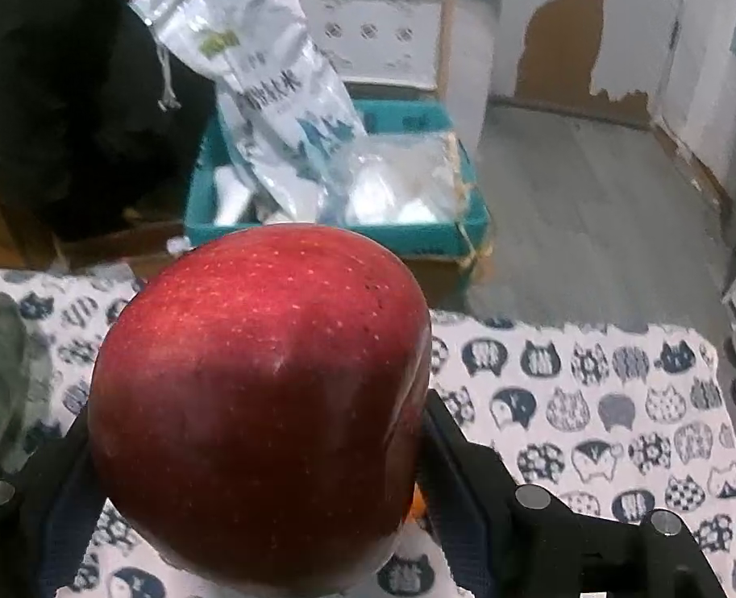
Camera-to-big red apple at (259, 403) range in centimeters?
6.5 centimetres.

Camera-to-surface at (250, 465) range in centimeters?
6.7 centimetres.

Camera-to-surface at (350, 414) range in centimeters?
7.0 centimetres.

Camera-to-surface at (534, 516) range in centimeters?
7.4 centimetres.

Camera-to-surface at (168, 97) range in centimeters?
51.1 centimetres.

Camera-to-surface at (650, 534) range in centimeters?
7.1 centimetres.

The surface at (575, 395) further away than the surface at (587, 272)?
No.

